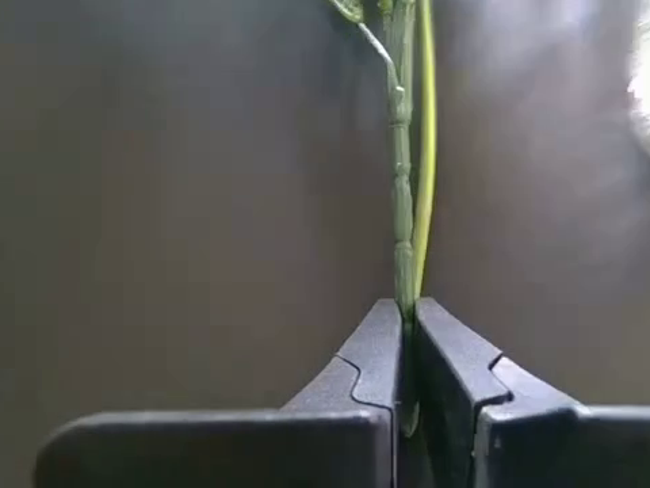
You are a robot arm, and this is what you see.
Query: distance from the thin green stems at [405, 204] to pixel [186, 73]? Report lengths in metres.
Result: Roughly 0.113 m
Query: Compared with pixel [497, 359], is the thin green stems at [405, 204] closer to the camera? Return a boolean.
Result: False
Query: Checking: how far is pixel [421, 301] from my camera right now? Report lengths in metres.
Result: Roughly 0.101 m
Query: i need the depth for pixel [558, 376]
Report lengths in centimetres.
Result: Roughly 9.9 cm
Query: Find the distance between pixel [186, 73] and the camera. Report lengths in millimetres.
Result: Roughly 182 mm
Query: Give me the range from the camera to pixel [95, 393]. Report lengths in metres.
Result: Roughly 0.121 m
